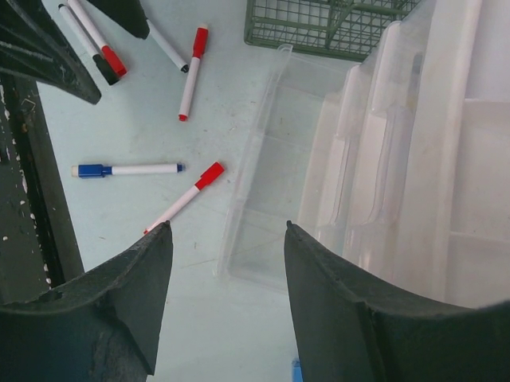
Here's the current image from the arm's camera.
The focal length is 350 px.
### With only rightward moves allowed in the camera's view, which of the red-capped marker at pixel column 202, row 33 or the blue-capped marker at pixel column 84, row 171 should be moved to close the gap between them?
The blue-capped marker

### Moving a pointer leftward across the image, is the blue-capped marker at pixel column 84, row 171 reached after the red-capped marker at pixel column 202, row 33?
Yes

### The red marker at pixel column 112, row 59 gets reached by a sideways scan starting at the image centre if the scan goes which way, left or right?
Left

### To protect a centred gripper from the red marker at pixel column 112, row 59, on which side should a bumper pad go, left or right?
Left

